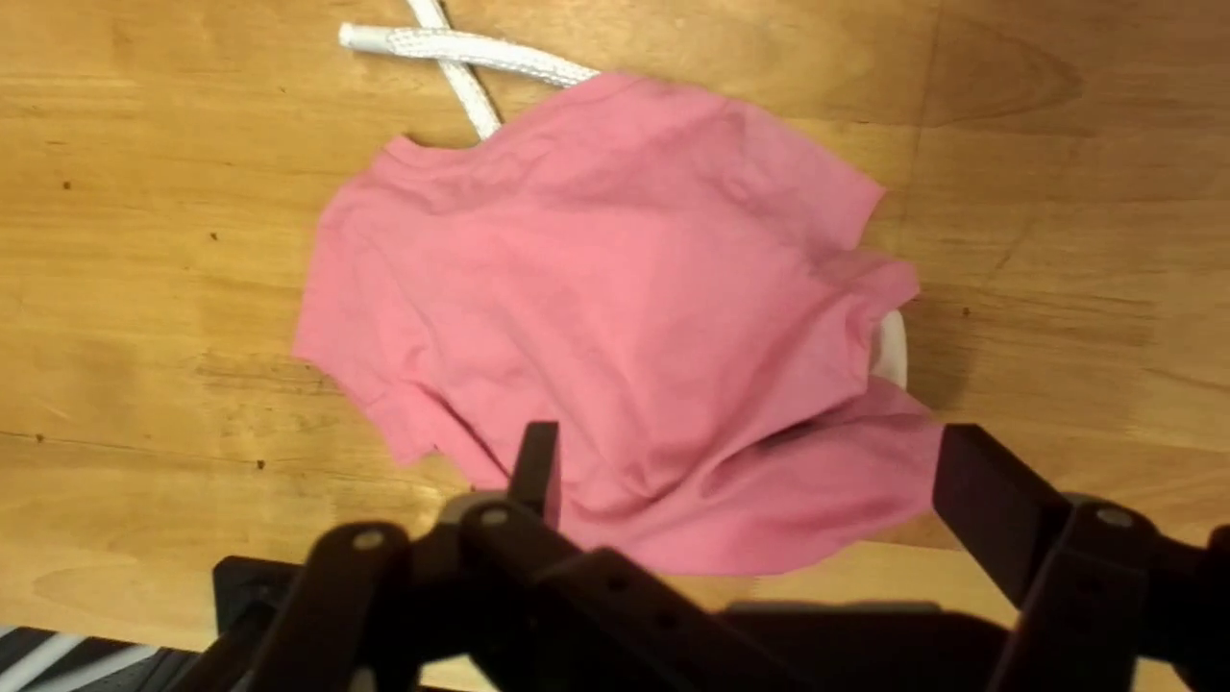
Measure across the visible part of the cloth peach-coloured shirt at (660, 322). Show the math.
Real size ≈ 32.3 cm
Edge pixels: (322, 217), (918, 403)
Apparent size = √((918 - 322)² + (403 - 217)²) = 624 px
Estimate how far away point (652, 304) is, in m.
0.309
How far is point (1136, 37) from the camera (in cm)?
33.0
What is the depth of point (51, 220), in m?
0.421
